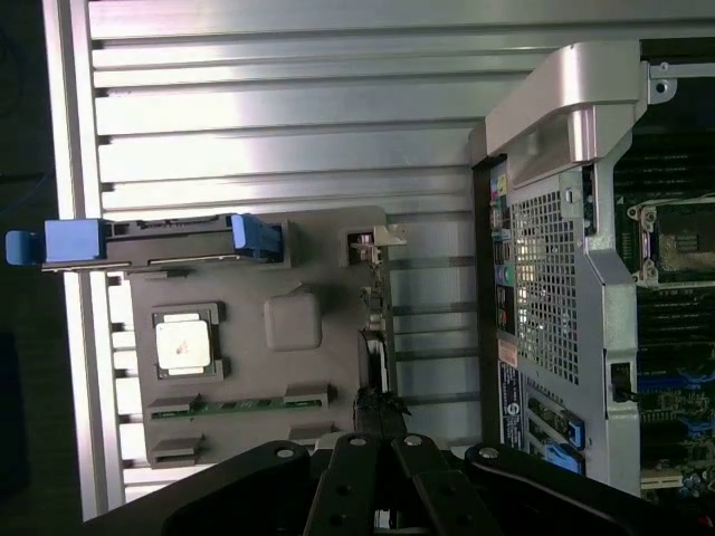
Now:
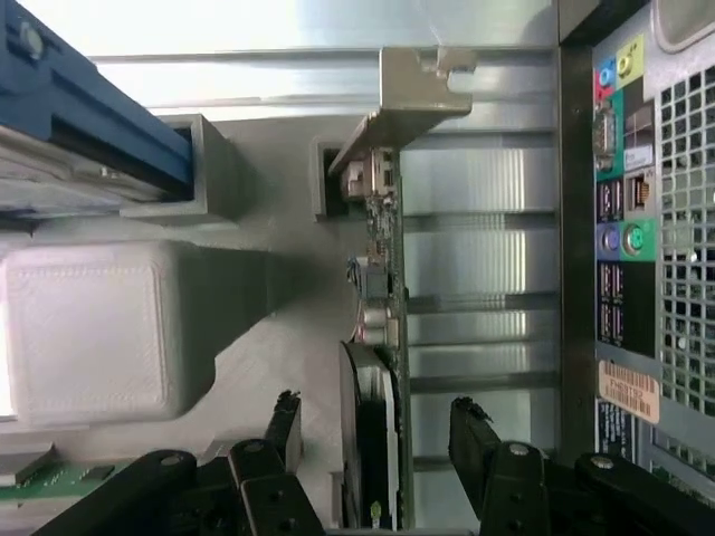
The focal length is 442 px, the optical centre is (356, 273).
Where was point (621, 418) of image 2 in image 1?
[513, 371]
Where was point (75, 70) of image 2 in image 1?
[264, 230]
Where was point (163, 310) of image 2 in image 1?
[313, 317]
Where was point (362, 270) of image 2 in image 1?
[368, 295]
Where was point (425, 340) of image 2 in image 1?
[403, 330]
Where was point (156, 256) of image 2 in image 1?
[311, 301]
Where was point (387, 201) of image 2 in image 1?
[379, 265]
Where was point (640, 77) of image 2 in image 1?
[505, 194]
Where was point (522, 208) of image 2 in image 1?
[457, 254]
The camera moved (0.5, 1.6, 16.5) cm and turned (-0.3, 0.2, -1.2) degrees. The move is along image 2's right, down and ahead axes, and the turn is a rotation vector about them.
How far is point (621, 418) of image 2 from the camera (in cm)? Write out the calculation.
Match in image 1: (513, 371)
Lens distortion: small
With the camera's turn undone = (513, 371) rotated by (0.3, -0.2, 1.2) degrees = (509, 372)
Shift in x = 509 - 621 = -112 px
Pixels from centre = 509 - 356 = 153 px
Depth = (focal length × move right - pixels from centre × move ahead) / shift = (442 × 0.5 - 153 × 16.5) / (-112) = (221 - 2524.5) / (-112) = -2303.5 / (-112) = 20.6 cm
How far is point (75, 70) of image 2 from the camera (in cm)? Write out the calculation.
Match in image 1: (264, 230)
Lens distortion: small
With the camera's turn undone = (264, 230) rotated by (0.3, -0.2, 1.2) degrees = (263, 226)
Shift in x = 263 - 75 = 188 px
Pixels from centre = 263 - 356 = -93 px
Depth = (focal length × move right - pixels from centre × move ahead) / shift = (442 × 0.5 - (-93) × 16.5) / 188 = (221 - (-1534.5)) / 188 = 1755.5 / 188 = 9.3 cm
